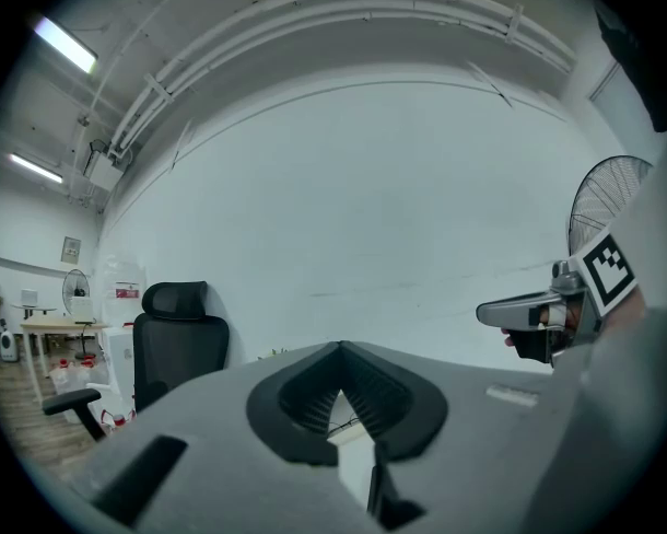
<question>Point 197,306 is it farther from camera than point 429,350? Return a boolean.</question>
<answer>True</answer>
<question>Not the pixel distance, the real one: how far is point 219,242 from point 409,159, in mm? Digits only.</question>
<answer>851</answer>
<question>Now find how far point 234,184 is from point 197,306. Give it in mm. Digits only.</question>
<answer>575</answer>
